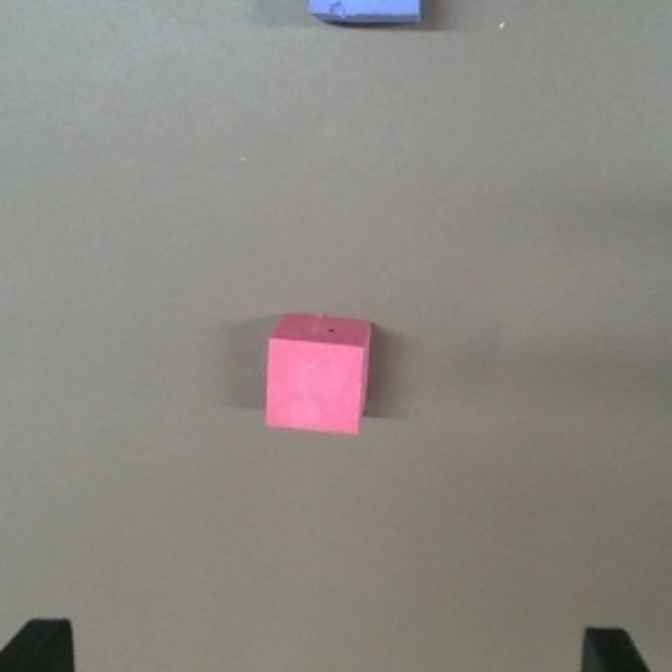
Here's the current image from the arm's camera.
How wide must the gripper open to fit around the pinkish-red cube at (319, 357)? Approx. 6.3 cm.
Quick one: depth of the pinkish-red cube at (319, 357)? Approx. 53.7 cm.
